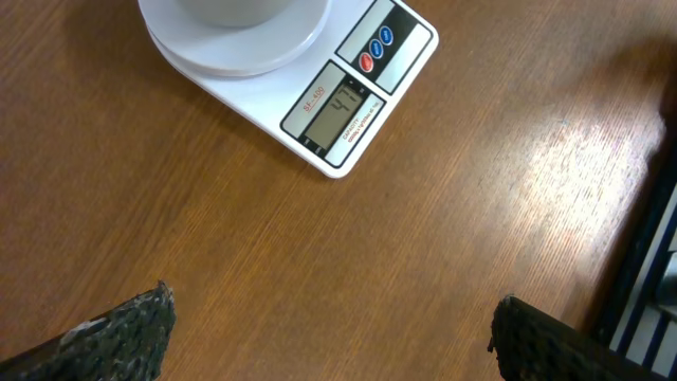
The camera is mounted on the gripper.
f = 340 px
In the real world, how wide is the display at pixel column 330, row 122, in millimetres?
20
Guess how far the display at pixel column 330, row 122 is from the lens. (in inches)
10.3
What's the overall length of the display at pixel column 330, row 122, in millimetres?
50
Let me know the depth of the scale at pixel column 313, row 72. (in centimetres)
26.3
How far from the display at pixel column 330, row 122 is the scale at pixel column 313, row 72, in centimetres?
4.1
